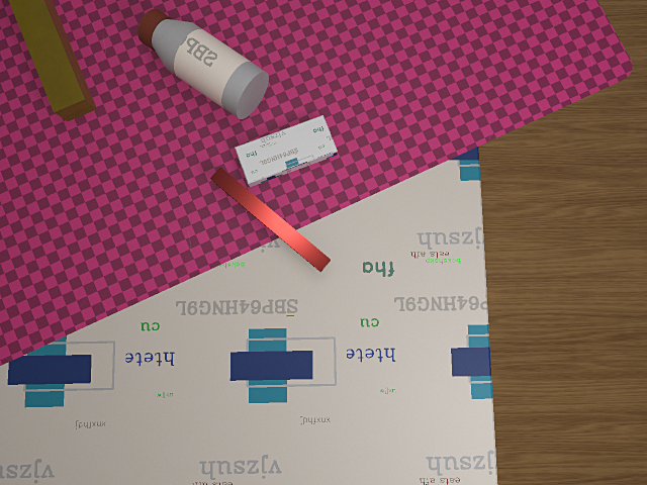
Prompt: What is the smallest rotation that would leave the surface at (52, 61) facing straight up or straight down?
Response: 0°.

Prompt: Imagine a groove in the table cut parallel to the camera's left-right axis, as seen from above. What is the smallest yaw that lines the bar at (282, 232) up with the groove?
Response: 40°.

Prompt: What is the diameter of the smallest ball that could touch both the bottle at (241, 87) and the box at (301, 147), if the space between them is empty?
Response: 20 mm.

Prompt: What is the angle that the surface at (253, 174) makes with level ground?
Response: 1°.

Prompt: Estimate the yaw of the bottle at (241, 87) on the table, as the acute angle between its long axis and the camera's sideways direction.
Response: 35°.

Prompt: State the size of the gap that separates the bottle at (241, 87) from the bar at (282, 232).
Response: 43 mm.

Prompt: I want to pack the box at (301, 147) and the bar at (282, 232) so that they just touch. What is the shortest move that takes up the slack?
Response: 4 mm.

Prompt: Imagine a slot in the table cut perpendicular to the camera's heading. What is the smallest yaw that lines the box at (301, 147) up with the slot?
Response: 21°.

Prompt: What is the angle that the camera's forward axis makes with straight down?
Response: 6°.

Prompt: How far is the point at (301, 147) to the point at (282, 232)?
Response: 74 mm.

